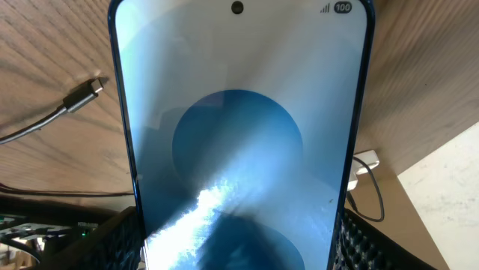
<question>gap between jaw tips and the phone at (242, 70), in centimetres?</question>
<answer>5.8 cm.</answer>
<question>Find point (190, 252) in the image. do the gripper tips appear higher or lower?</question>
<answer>Higher.</answer>
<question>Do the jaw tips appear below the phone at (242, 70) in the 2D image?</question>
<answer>Yes.</answer>
